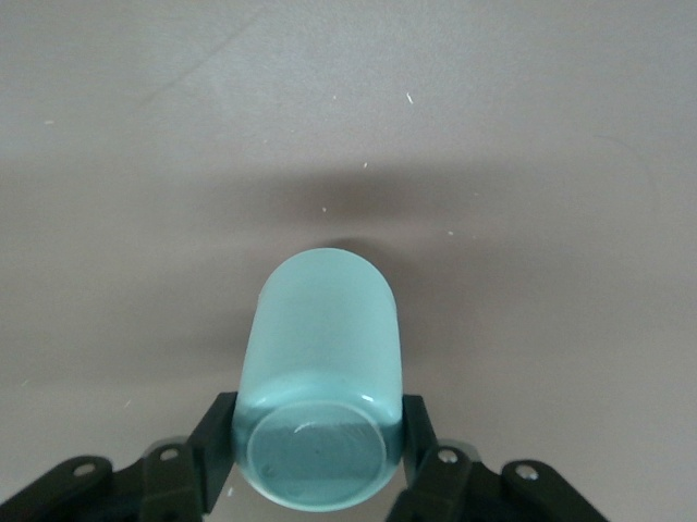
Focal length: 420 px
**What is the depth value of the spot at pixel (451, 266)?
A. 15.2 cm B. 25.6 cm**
B. 25.6 cm

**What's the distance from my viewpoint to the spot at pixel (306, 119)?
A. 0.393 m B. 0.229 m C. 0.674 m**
B. 0.229 m

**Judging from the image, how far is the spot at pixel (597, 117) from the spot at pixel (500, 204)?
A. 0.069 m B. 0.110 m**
A. 0.069 m

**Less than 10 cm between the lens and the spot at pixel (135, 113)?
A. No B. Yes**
A. No

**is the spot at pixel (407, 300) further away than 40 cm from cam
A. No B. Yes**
A. No

